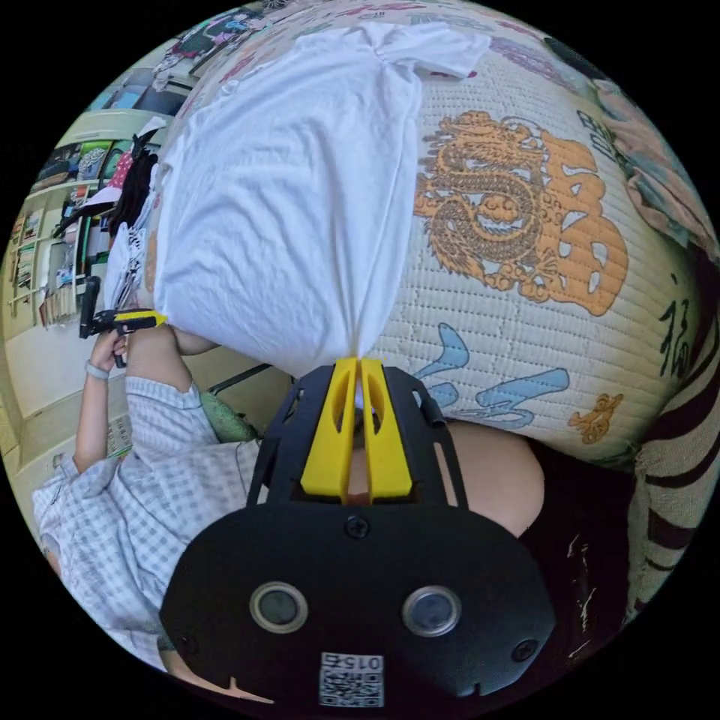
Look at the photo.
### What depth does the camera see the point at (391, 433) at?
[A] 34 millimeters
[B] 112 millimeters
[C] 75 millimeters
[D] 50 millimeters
C

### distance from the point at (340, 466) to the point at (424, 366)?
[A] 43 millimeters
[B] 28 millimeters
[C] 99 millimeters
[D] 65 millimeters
C

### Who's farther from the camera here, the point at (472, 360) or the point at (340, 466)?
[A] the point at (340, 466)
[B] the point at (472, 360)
B

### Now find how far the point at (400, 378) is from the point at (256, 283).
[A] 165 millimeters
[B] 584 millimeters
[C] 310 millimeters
A

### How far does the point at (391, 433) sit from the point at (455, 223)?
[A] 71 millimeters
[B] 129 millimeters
B

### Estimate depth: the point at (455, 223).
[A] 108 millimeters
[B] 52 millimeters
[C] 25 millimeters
A

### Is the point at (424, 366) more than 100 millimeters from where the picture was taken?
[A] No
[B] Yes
B

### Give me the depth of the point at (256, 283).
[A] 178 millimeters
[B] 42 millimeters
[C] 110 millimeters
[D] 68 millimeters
A

